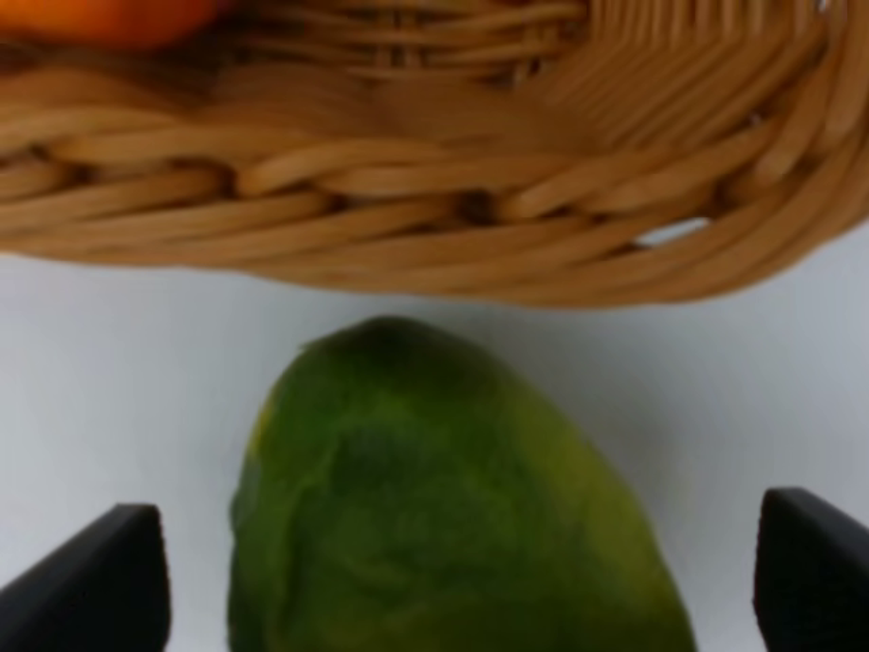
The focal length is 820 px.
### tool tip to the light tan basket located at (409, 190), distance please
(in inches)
2.4 inches

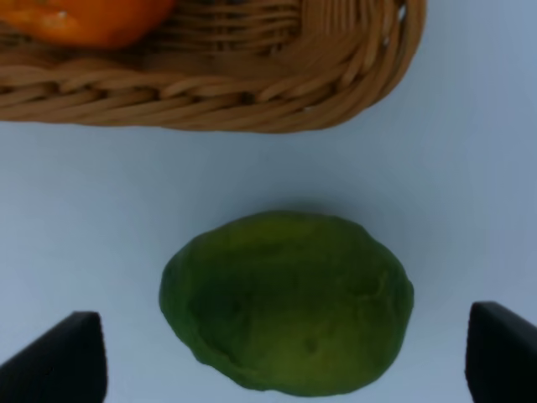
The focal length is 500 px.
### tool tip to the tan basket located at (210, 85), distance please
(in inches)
2.7 inches

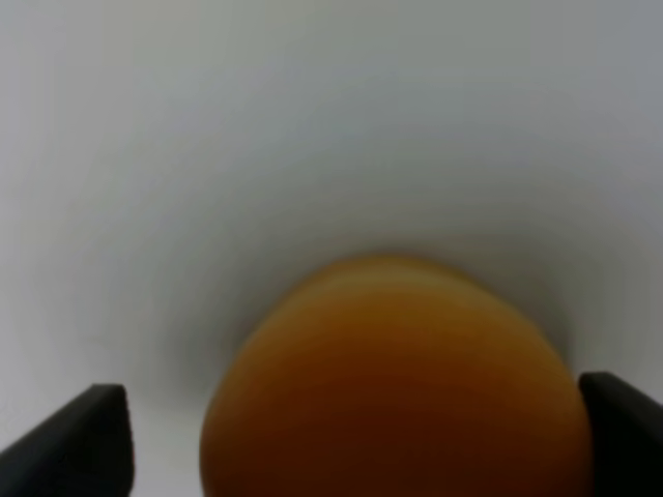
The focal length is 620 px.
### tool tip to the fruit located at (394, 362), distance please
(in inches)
1.2 inches

